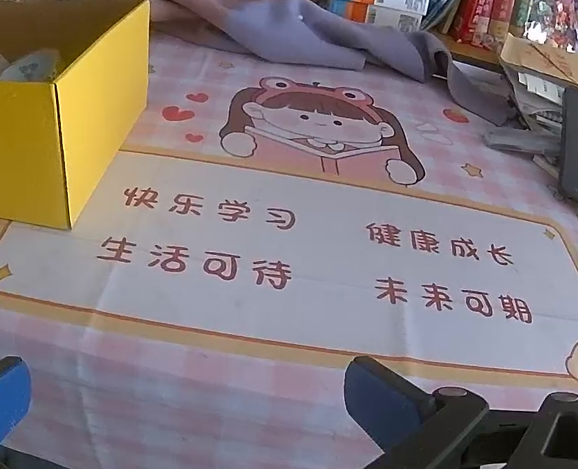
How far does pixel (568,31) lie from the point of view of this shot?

71.7 cm

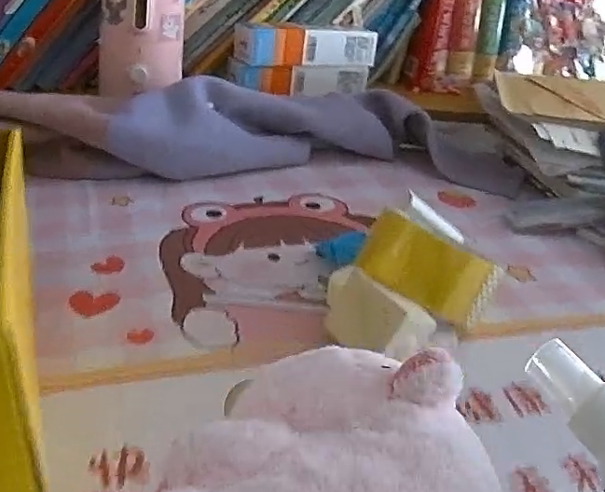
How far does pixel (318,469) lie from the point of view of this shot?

10.3 cm

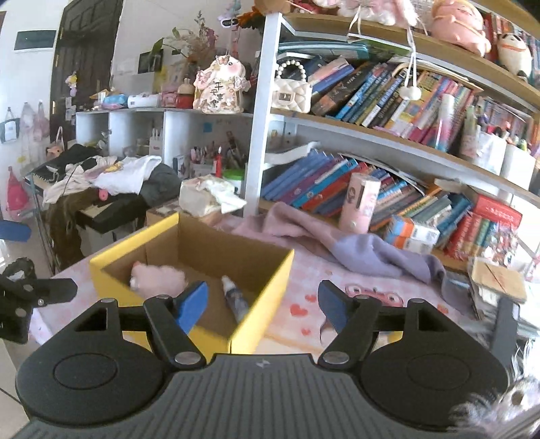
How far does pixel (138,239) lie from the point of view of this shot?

38.1 cm

